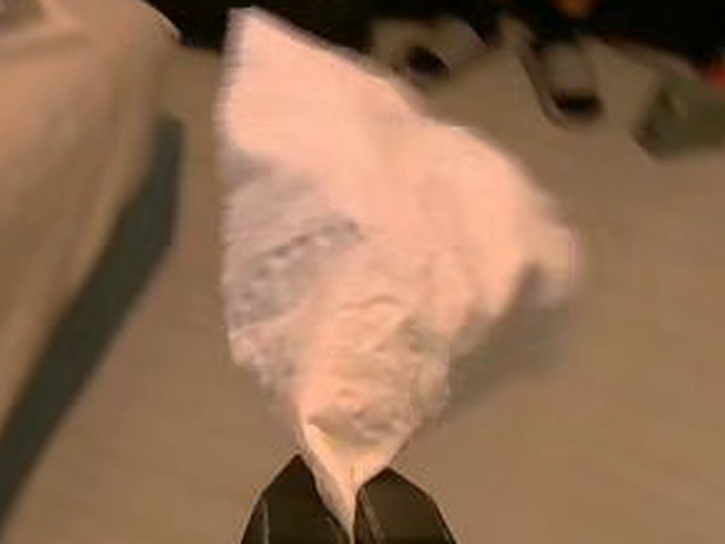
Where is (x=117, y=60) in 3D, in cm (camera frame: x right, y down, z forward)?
(-22.9, -19.7, 94.1)

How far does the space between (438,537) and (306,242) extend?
3.9cm

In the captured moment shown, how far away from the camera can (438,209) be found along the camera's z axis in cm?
12.1

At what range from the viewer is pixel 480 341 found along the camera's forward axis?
11.6 centimetres

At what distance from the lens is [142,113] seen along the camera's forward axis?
0.99m

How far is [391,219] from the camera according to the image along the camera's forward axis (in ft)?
0.38

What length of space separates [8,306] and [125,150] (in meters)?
0.23

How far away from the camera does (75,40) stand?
3.036 feet

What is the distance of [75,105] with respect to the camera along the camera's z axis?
877 mm

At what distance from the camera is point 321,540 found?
0.08 metres

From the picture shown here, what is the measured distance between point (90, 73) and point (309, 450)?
0.87m

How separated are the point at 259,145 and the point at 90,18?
2.978ft

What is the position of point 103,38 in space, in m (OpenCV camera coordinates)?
(-0.245, -0.219, 0.945)

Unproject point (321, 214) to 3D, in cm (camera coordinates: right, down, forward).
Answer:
(-0.5, -0.6, 11.3)

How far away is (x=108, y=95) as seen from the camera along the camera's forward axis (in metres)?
0.92

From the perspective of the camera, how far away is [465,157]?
5.17 inches
